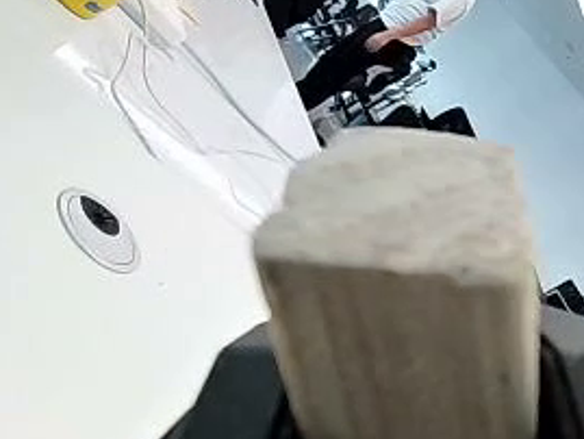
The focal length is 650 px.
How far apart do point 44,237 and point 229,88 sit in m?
0.55

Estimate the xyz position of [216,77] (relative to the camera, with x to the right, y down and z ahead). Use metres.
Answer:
(-0.089, -0.175, 0.872)

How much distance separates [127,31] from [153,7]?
0.06m

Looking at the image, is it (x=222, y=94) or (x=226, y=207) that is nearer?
(x=226, y=207)

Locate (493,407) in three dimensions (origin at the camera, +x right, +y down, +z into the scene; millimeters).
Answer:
(19, 18, 59)

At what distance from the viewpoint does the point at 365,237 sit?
59 mm

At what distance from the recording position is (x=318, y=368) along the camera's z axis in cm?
6.2

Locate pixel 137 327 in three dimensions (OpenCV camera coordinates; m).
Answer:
(-0.085, 0.062, 0.394)

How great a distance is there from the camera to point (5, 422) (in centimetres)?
28.1

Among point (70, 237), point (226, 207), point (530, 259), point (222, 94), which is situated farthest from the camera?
point (222, 94)

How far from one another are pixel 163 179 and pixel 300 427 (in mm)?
496

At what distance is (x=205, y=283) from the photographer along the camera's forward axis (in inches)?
19.55

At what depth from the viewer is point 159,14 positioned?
29.23 inches

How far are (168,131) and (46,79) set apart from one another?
142 mm

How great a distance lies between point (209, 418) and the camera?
0.07m

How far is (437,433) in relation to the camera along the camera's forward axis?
0.203ft

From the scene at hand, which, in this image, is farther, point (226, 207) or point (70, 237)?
point (226, 207)

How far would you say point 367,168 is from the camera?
0.07m

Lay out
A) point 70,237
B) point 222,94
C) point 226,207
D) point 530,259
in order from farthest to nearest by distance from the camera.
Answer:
point 222,94
point 226,207
point 70,237
point 530,259

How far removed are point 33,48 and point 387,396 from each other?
0.50 metres

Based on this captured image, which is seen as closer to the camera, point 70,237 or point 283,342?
point 283,342

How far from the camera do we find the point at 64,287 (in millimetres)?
362
